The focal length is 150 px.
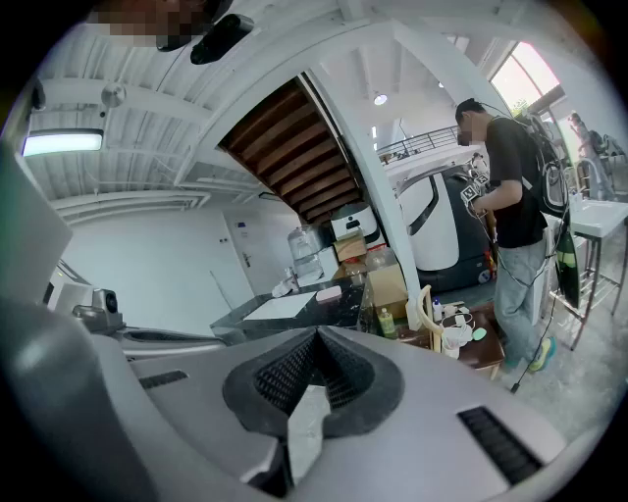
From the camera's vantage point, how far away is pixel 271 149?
179.6cm

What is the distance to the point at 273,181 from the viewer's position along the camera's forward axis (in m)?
2.209

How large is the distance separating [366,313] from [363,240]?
1.074 metres

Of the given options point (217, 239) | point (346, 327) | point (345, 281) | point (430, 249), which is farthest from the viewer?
point (217, 239)

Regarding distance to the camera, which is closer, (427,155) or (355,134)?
(355,134)

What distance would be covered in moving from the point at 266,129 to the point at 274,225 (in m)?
2.805

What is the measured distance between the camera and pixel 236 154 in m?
1.731

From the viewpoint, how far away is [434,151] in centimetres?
400.6

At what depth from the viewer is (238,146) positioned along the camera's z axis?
1.634m

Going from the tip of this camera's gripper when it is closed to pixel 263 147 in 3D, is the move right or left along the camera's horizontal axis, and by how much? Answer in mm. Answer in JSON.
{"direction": "left", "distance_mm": 725}

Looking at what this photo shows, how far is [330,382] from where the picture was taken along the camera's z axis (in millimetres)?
82

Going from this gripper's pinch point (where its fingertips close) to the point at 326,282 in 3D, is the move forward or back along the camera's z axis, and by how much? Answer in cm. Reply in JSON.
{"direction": "forward", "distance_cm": 85.3}

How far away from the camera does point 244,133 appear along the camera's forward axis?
57.24 inches

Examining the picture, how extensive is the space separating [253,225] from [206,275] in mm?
1720

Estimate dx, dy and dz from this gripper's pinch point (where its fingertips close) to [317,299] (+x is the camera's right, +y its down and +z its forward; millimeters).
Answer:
(5, 181, 610)

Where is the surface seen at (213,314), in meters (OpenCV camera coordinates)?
(-1.756, 1.040, 2.089)

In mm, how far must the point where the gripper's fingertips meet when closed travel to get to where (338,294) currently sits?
609

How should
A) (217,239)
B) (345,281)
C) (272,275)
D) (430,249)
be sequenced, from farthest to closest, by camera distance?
(272,275) → (217,239) → (430,249) → (345,281)

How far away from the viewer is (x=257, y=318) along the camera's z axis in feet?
2.469

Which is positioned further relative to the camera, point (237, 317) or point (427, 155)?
point (427, 155)

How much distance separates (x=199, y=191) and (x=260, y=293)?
2346 millimetres

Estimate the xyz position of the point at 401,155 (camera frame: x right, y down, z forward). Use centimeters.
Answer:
(329.9, -382.4, 475.0)

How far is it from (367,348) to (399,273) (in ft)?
3.523

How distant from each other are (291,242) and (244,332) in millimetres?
1601

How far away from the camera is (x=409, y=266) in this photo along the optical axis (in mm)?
948

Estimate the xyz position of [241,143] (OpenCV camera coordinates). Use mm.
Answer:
(-1025, -1474, 1608)

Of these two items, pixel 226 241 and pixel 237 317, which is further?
pixel 226 241
